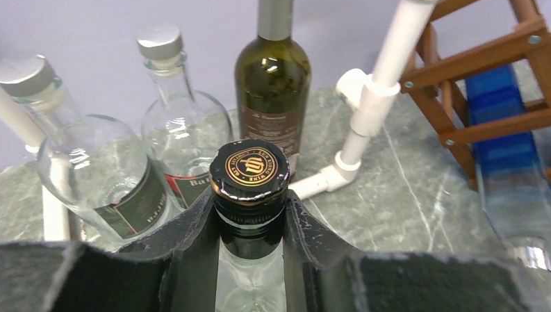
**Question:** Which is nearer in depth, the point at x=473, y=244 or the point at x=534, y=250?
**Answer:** The point at x=534, y=250.

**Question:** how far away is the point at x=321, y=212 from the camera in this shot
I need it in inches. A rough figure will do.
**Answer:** Around 16 in.

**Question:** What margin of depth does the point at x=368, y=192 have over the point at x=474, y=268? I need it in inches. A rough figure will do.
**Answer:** Around 15 in.

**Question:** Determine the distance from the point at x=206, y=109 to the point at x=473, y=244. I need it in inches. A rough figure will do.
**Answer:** Around 15 in.

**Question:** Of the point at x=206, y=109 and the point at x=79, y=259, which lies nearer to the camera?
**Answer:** The point at x=79, y=259.

